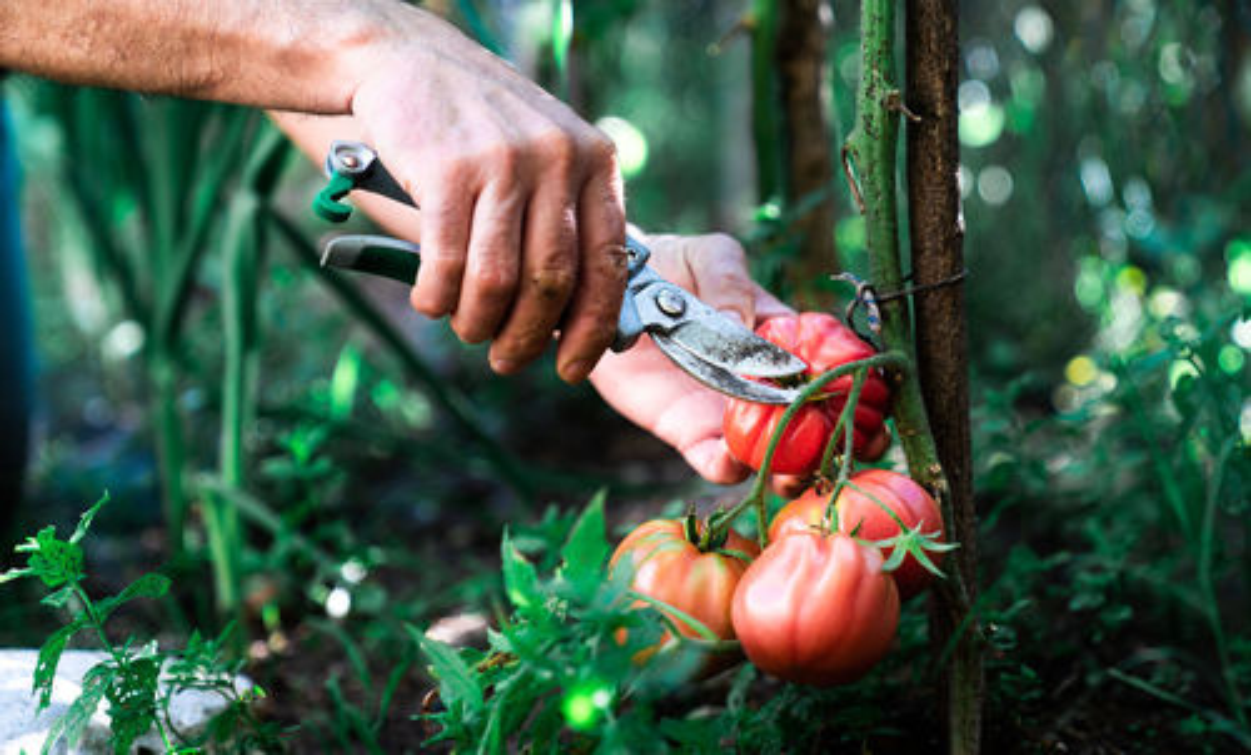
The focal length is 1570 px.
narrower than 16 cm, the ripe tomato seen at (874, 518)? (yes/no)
Yes
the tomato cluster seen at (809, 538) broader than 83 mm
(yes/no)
Yes
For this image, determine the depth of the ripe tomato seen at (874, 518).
Looks like 63.2 cm.
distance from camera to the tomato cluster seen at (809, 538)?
Somewhere near 61.0 cm.
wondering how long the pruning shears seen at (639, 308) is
Somewhere around 22.0 cm.
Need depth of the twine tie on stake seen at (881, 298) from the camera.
Somewhere near 67.1 cm.
